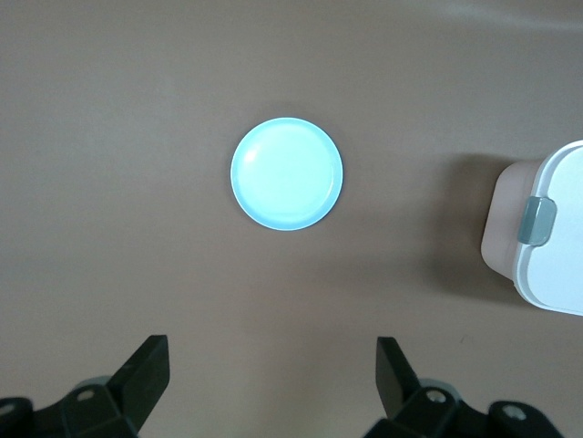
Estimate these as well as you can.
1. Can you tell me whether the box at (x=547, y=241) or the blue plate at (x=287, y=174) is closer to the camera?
The closer one is the box.
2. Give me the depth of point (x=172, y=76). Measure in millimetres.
Depth: 576 mm.
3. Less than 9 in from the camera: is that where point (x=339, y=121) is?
No
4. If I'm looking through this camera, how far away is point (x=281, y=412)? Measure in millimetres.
Roughly 667 mm.
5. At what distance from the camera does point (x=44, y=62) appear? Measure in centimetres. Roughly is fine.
The camera is 57 cm from point (x=44, y=62).
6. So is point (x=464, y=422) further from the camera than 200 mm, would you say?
No
